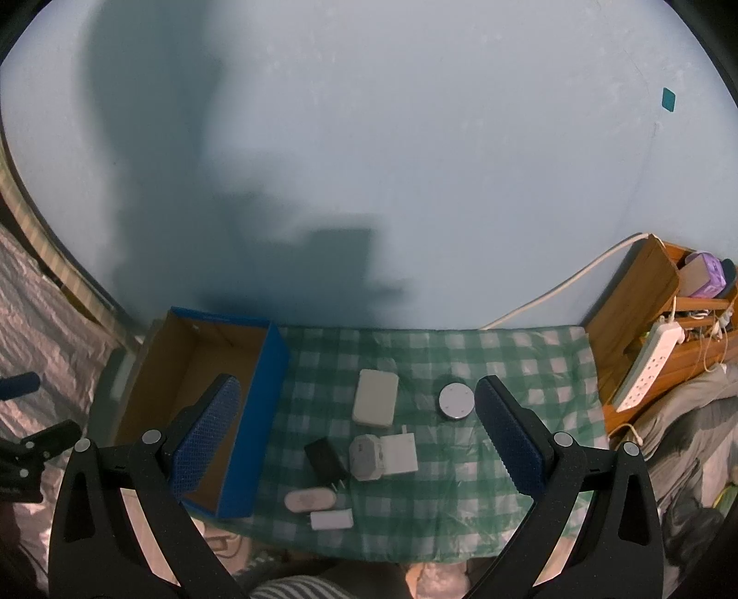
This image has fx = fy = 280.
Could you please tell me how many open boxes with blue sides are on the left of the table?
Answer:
There is one open box with blue sides.
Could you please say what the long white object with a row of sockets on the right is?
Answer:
A power strip
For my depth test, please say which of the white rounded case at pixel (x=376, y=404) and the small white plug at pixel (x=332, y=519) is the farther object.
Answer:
white rounded case
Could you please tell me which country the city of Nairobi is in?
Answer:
Nairobi is in Kenya.
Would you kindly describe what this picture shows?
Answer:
A robot gripper's view of a table by a pale blue wall, covered with a green and white checked cloth and holding an open cardboard box and several small white and dark objects.
